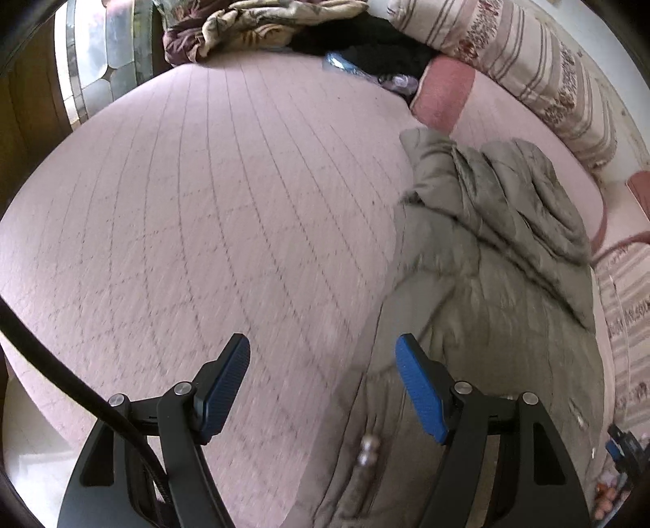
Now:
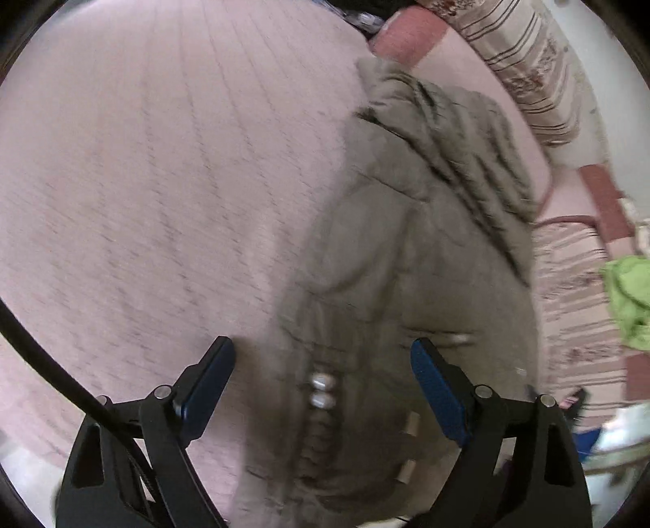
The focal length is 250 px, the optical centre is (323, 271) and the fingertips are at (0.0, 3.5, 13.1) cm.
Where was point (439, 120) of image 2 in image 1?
[478, 191]
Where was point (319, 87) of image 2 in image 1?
[370, 172]
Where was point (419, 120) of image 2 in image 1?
[460, 194]
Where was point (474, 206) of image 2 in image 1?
[525, 265]
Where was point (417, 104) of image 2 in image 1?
[458, 176]
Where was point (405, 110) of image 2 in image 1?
[446, 187]
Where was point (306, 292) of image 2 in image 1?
[361, 373]
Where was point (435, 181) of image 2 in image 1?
[481, 252]
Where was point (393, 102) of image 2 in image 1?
[434, 182]
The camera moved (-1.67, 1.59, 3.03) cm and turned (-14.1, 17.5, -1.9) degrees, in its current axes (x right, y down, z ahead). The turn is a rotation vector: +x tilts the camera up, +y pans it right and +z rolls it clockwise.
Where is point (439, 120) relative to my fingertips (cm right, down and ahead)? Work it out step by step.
Same point in image 1: (478, 191)
Lens distortion: too large to triangulate
Depth by eye ≈ 22.3 cm
Right of the camera ≈ 13.3 cm
Down from the camera ≈ -17.2 cm
Offset = (right, down, depth) - fingertips = (13.3, -17.2, 22.3) - (0.0, 3.5, 13.1) = (13.3, -20.7, 9.2) cm
If I closed now, would that point be between the fingertips? no
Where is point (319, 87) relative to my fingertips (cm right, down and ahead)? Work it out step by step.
Same point in image 1: (370, 172)
Lens distortion: too large to triangulate
Depth by eye ≈ 20.8 cm
Right of the camera ≈ -0.3 cm
Down from the camera ≈ -19.2 cm
Offset = (right, down, depth) - fingertips = (-0.3, -19.2, 20.8) - (0.0, 3.5, 13.1) = (-0.3, -22.7, 7.7) cm
If I closed now, would that point be between the fingertips? no
